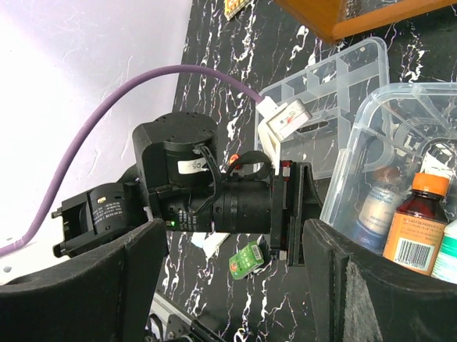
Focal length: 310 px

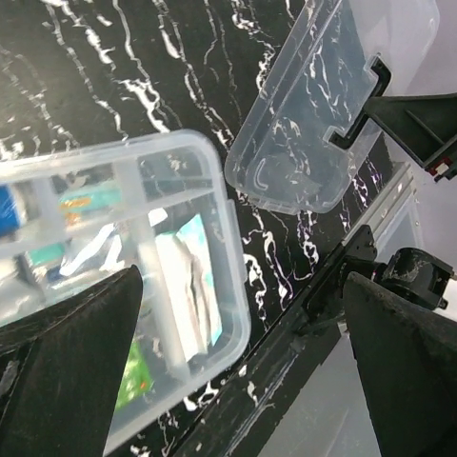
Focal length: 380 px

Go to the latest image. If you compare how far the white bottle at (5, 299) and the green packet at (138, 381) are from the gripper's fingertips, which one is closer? green packet
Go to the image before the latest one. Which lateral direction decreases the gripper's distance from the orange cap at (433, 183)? right
